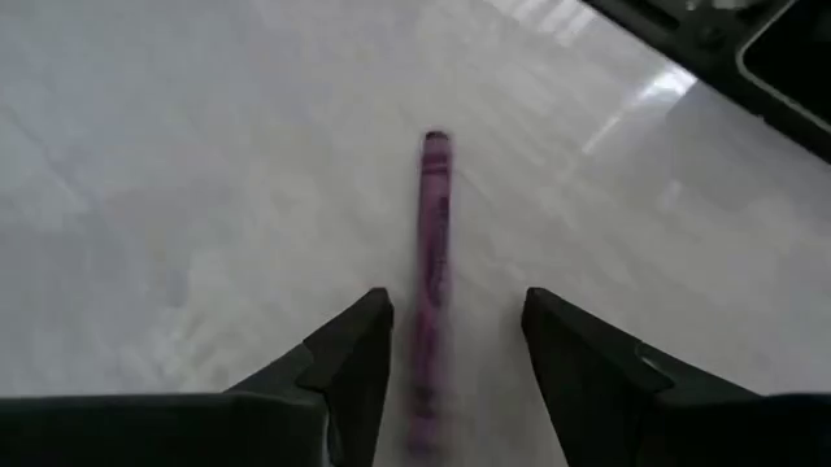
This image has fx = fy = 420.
How far to go forward till I'm level with the purple crayon?
[A] 5.3 centimetres [B] 3.1 centimetres
[B] 3.1 centimetres
Please report the left/right offset of the purple crayon from the gripper. I need it in centimetres.
0.5 centimetres left
How much higher or lower than the tool line is the purple crayon, as seen by the wrist camera?
[A] 3.6 centimetres up [B] 3.6 centimetres down
[A] 3.6 centimetres up
